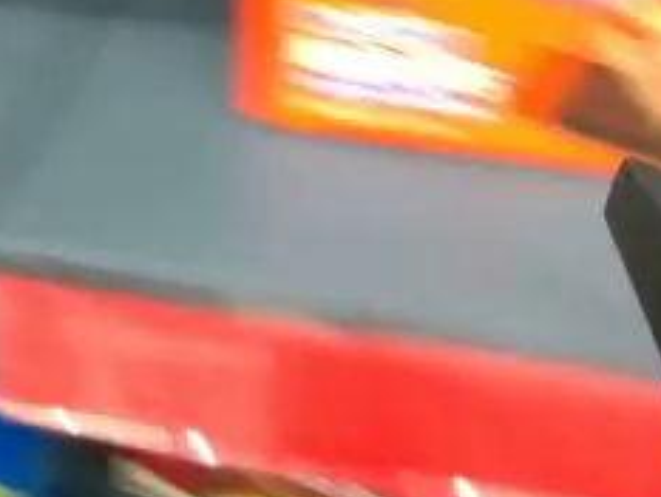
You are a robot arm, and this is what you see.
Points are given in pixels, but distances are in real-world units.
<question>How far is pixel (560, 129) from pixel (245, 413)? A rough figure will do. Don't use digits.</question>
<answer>Fourteen centimetres</answer>
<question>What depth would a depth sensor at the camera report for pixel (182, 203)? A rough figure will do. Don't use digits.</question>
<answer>Twenty-eight centimetres</answer>
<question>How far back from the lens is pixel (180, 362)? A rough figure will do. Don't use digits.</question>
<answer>Twenty-six centimetres</answer>
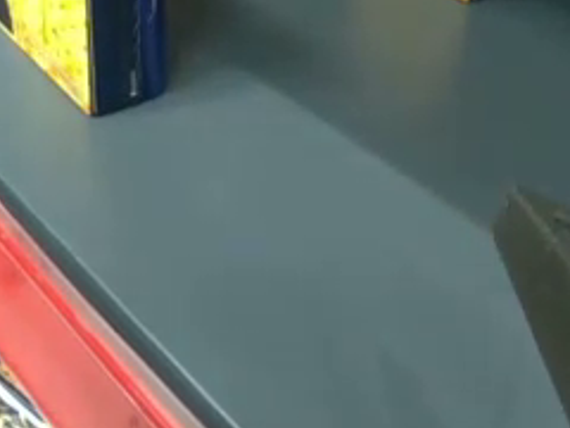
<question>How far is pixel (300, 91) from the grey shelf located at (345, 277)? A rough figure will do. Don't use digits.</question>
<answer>Eleven centimetres</answer>
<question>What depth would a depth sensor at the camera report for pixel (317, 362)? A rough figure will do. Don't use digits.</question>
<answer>Twenty-four centimetres</answer>
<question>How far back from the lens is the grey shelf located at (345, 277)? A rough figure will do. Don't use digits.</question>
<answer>Twenty-six centimetres</answer>
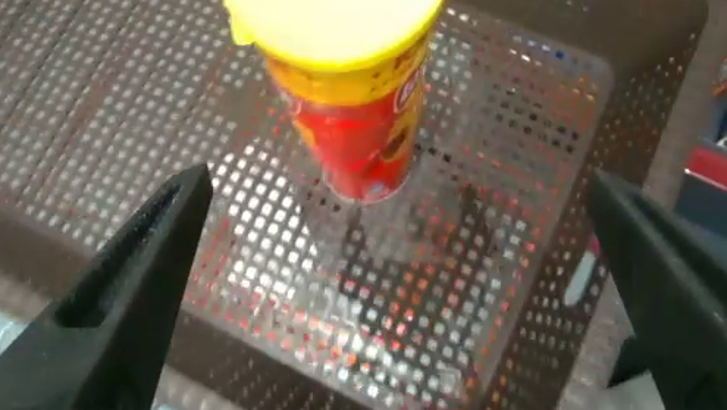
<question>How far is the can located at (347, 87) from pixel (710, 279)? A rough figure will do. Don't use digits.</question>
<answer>Ten centimetres</answer>
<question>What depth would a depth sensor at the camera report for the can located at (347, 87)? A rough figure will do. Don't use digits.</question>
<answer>Fifteen centimetres</answer>
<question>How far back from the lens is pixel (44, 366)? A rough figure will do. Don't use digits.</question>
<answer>Seven centimetres</answer>
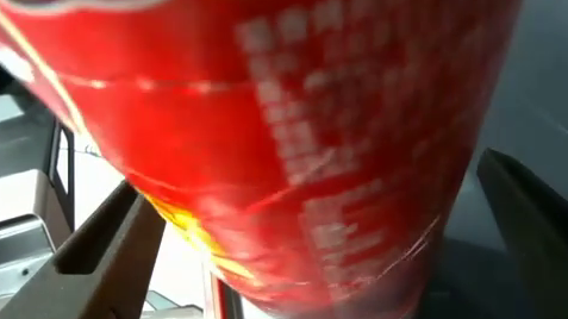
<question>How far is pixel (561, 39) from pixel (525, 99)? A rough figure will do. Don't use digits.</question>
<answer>Six centimetres</answer>
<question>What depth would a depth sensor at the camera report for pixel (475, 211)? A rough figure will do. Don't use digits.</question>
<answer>Twenty centimetres</answer>
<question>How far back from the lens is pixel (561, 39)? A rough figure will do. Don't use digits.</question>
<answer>Twenty-five centimetres</answer>
